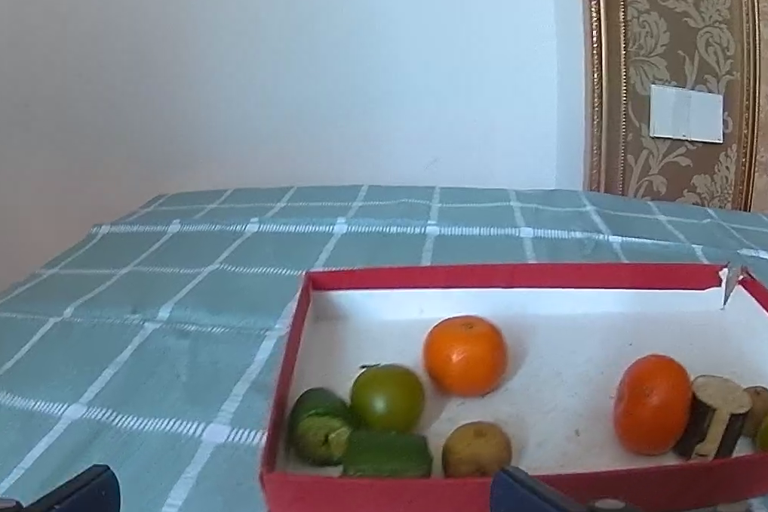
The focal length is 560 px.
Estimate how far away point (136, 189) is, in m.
0.88
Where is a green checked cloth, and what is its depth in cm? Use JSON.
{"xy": [138, 354], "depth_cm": 35.1}
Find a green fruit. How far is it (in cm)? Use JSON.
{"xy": [385, 395], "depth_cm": 24.3}
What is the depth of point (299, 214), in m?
0.60
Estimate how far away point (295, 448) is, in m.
0.24
